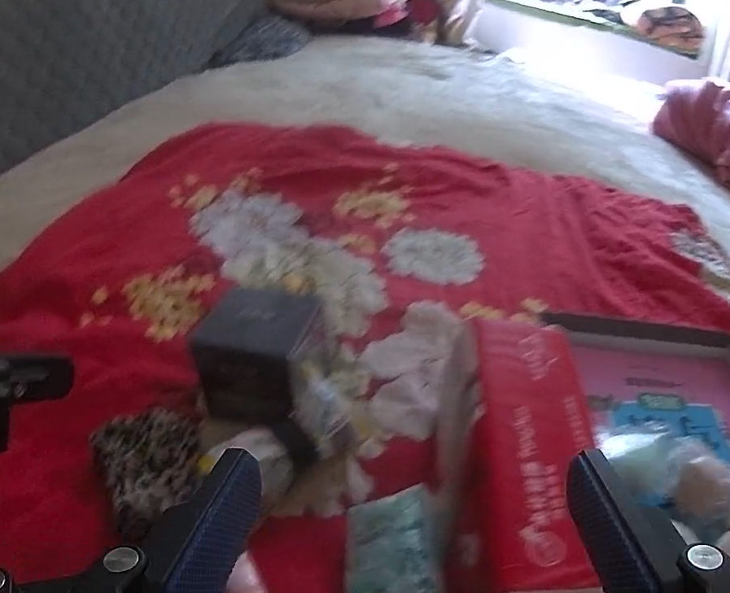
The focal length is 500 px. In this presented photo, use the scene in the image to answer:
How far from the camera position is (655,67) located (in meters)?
2.480

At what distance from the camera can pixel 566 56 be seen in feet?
8.477

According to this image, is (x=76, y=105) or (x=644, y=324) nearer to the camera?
(x=644, y=324)

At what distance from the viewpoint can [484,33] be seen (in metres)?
2.603

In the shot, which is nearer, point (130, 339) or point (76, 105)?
point (130, 339)

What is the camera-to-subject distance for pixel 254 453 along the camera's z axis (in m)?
0.274

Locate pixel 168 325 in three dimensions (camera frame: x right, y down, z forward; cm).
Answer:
(-17.2, 2.4, 41.5)

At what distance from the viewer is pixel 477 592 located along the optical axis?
183 millimetres

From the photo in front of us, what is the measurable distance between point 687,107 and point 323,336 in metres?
1.111

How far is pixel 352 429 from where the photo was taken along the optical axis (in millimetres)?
320

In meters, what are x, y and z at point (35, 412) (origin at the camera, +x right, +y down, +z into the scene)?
(-0.255, 0.083, 0.318)

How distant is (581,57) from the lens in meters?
2.569

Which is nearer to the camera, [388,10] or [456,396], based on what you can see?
[456,396]

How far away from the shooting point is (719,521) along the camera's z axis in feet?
0.785

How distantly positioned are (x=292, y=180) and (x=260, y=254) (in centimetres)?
16.9

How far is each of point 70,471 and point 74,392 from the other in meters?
0.070

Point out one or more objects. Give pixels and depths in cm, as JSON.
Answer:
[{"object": "red carton", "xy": [526, 465], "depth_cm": 22.1}, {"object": "leopard cloth", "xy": [151, 457], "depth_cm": 29.3}, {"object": "pink-lined tray", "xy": [664, 368], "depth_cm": 39.7}, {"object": "tissue pack", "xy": [395, 555], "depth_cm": 22.2}]

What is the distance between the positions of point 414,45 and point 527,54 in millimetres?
1303
